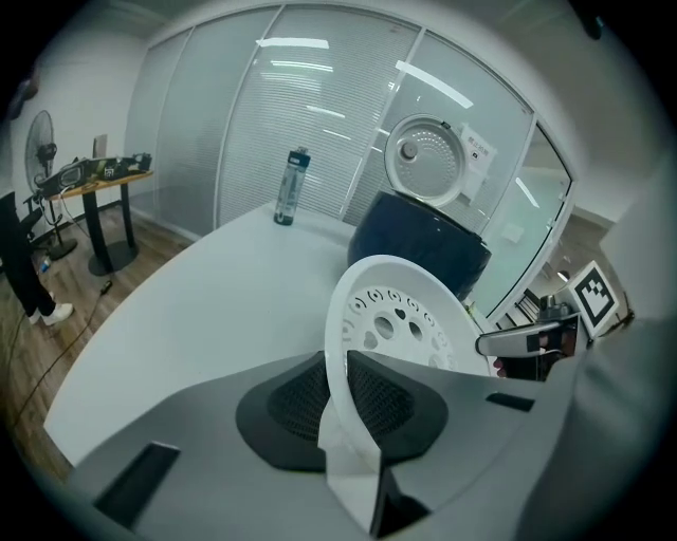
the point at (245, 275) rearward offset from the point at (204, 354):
5.2 inches
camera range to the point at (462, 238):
7.6 inches
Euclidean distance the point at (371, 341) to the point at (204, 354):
7.6 inches
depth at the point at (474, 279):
9.1 inches
